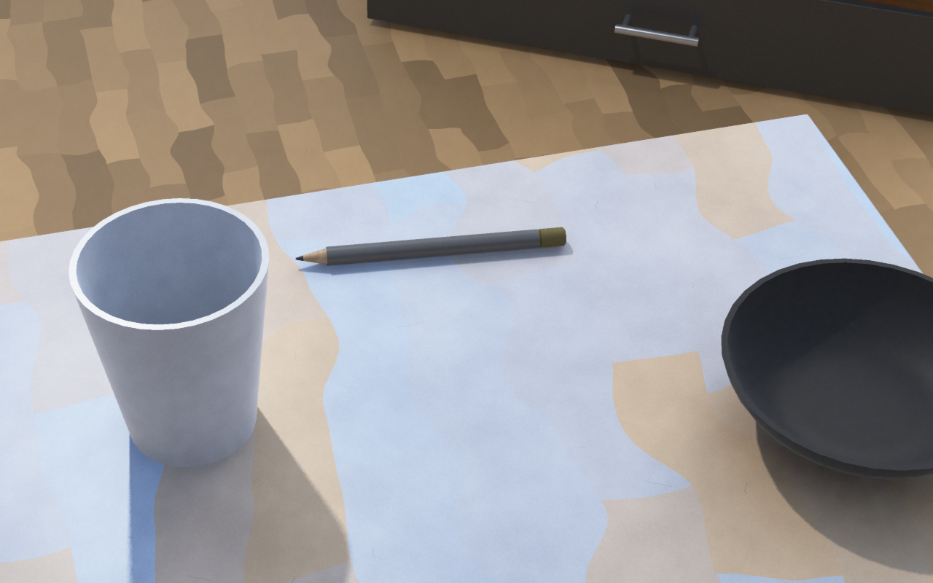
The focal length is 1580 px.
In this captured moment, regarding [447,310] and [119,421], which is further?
[447,310]

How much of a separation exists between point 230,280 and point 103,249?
0.193ft

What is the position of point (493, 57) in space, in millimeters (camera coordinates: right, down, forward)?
(34, -303, 2050)

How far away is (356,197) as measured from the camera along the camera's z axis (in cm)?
85.8

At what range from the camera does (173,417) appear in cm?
68.4

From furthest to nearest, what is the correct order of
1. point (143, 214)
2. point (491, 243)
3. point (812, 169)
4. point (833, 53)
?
1. point (833, 53)
2. point (812, 169)
3. point (491, 243)
4. point (143, 214)

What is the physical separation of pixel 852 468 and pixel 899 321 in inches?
4.69

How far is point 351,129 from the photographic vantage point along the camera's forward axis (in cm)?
193.2

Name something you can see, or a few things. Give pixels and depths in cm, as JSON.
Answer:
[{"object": "bowl", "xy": [839, 364], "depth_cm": 76.4}]

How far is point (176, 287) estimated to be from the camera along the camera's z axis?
723 millimetres

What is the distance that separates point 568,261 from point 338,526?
208 millimetres

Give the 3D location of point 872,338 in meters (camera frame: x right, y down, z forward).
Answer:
(0.199, 0.023, 0.772)

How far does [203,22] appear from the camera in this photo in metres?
2.099

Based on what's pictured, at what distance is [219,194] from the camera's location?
183.6cm

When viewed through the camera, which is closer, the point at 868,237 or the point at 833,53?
the point at 868,237

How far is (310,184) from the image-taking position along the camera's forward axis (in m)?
1.853

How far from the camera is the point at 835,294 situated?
2.546ft

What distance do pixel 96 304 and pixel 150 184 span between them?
118.4cm
